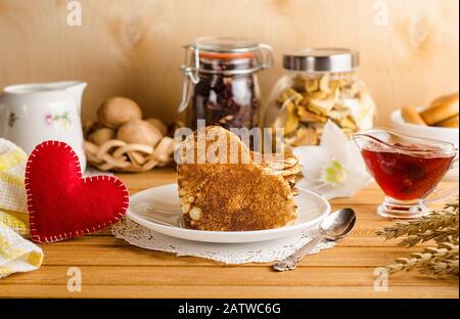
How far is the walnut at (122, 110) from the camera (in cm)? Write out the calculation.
Edges: (97, 112), (142, 112)
True span ≈ 5.6 cm
Span in the image = 142 - 97 = 45 px
Focal length ≈ 1020 px
Depth = focal length · true span / span in the image = 1020 · 5.6 / 45 = 126.9 cm
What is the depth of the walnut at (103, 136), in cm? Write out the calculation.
Edges: (90, 141), (113, 130)
True span ≈ 3.1 cm
Span in the image = √((113 - 90)² + (141 - 130)²) = 25 px
Depth = focal length · true span / span in the image = 1020 · 3.1 / 25 = 126.5 cm
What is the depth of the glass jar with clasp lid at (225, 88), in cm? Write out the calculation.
Edges: (180, 66), (271, 66)
True span ≈ 10.9 cm
Span in the image = 271 - 180 = 91 px
Depth = focal length · true span / span in the image = 1020 · 10.9 / 91 = 122.2 cm
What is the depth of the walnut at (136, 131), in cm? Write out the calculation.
Edges: (117, 130), (162, 136)
True span ≈ 5.5 cm
Span in the image = √((162 - 117)² + (136 - 130)²) = 45 px
Depth = focal length · true span / span in the image = 1020 · 5.5 / 45 = 124.7 cm
